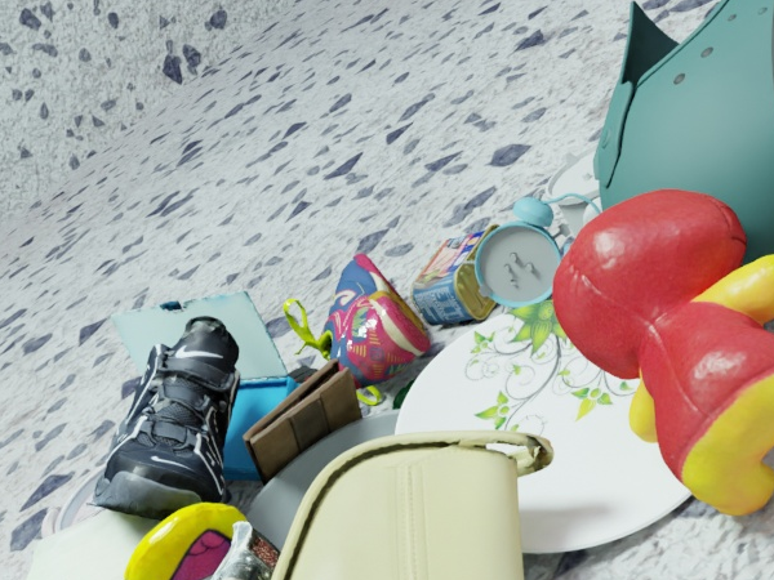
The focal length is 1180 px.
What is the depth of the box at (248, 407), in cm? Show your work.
Opposite edges: (162, 304), (257, 479)
Actual span ≈ 18.5 cm
Span in the image = √((257 − 162)² + (479 − 304)²) = 199 px
Depth = focal length × actual span / span in the image = 1180 × 18.5 / 199 = 109.7 cm
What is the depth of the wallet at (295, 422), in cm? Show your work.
Opposite edges: (249, 454), (355, 383)
Actual span ≈ 10.3 cm
Span in the image = √((355 − 249)² + (454 − 383)²) = 128 px
Depth = focal length × actual span / span in the image = 1180 × 10.3 / 128 = 95.0 cm
